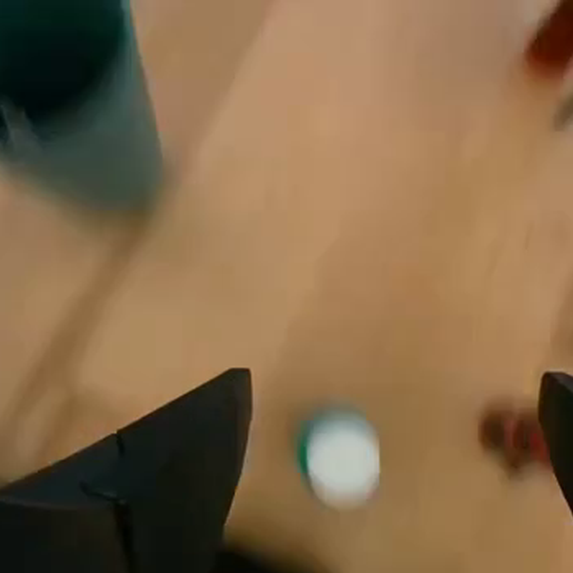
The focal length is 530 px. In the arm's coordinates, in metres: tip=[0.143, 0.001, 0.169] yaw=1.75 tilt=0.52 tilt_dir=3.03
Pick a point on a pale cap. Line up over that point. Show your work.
Pale cap: at (340, 457)
Spot straight below the gripper: (310, 383)
Error right in the image ≈ 0.001 m
Error up in the image ≈ -0.026 m
Image right, in the arm's axes = (cos(yaw), sin(yaw)) = (cos(1.75), sin(1.75)) = (-0.178, 0.984)
Image up, in the arm's axes = (-sin(yaw), cos(yaw)) = (-0.984, -0.178)
Move = error right × image right + error up × image up = 0.001 × (-0.178, 0.984) + (-0.026) × (-0.984, -0.178) = (0.025, 0.006) m
New position = tip + move = (0.143, 0.001) + (0.025, 0.006) = (0.168, 0.007) m
Distance to move = √(0.025² + 0.006²) = 0.026 m
Already lined up (within 0.02 m)? 0.026 ≥ 0.02, so no
